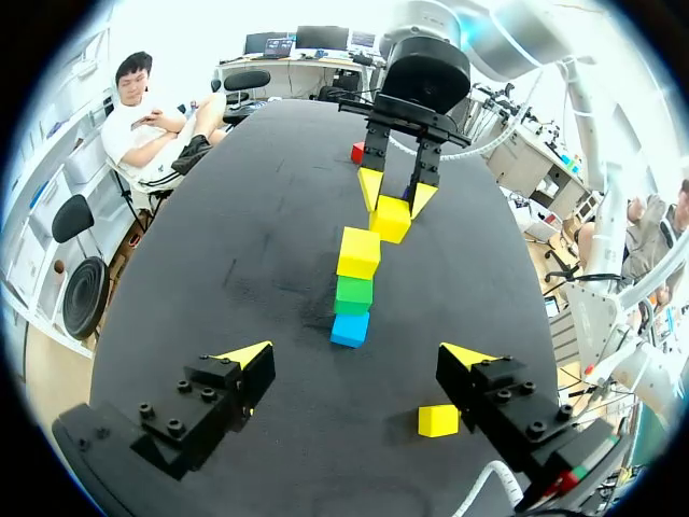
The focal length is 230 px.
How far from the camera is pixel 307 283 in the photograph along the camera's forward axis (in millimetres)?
250

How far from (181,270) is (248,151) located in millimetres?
277

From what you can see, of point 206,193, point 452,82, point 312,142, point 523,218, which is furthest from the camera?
point 523,218

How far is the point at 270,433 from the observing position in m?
0.157

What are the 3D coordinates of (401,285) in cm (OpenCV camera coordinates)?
(5.6, 2.7, 27.0)

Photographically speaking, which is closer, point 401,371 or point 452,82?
point 452,82

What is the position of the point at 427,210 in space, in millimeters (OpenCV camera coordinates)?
(122, -88, 358)

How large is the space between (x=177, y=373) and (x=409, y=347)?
10.09 inches

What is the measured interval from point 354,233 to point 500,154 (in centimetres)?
217.6

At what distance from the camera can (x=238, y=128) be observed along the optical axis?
430 mm

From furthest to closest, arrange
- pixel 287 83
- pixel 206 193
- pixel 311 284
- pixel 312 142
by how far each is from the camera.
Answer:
pixel 287 83, pixel 312 142, pixel 206 193, pixel 311 284

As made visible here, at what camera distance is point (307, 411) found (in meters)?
0.177

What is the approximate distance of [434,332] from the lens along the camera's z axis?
0.799 feet

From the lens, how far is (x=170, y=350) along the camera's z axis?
0.565 feet

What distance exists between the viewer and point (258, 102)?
1.092 metres

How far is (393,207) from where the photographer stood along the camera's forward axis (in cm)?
19.6

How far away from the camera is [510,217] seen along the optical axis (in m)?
0.413

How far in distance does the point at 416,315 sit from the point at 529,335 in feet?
0.665

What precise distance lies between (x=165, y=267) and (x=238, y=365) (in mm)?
258

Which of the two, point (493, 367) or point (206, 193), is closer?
point (493, 367)

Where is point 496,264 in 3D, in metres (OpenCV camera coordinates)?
(0.234, 0.001, 0.322)

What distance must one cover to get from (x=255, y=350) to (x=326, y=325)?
14.3 cm
